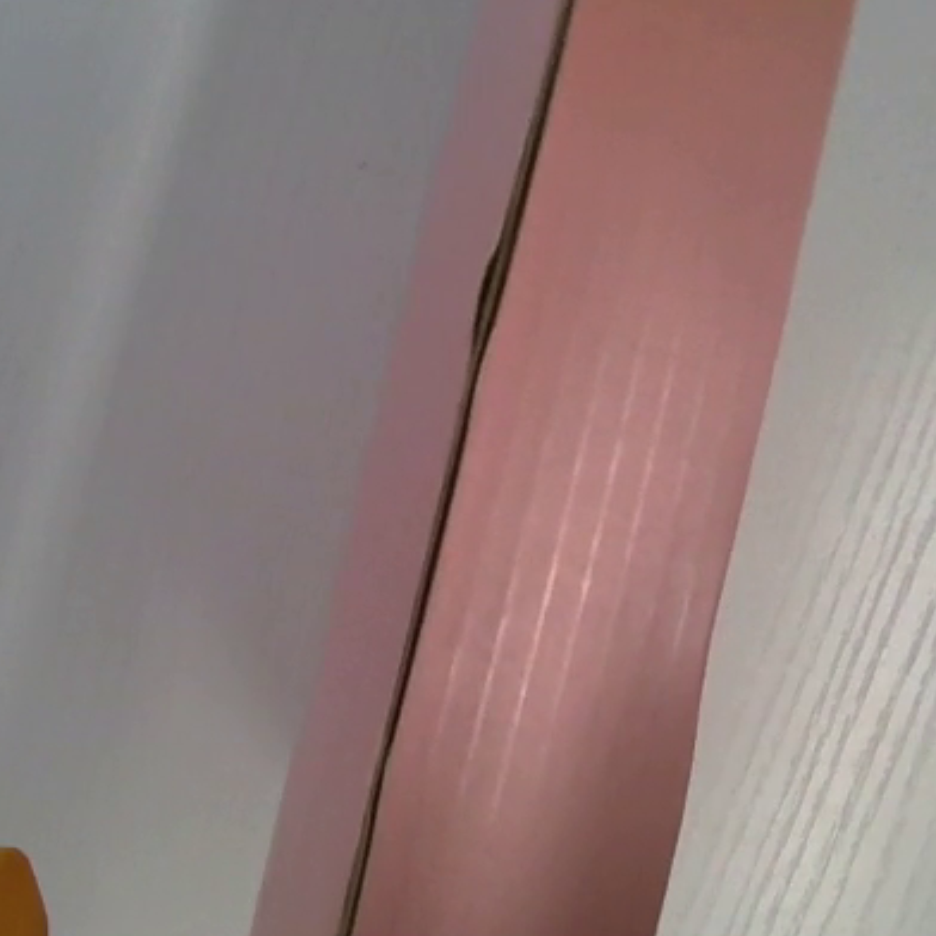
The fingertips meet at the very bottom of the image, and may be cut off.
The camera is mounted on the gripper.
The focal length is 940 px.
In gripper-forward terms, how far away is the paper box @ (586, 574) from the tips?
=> 17 millimeters along the approach axis.
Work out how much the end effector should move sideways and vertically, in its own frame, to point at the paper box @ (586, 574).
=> Move 6 millimeters right and 28 millimeters up.
